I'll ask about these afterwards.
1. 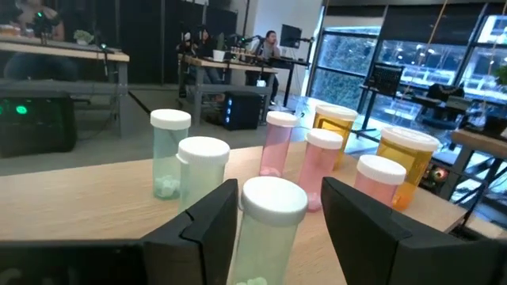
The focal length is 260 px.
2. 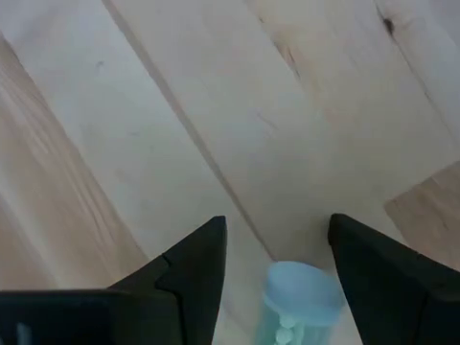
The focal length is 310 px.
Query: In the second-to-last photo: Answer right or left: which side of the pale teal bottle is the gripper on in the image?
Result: right
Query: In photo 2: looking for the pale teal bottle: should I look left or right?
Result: right
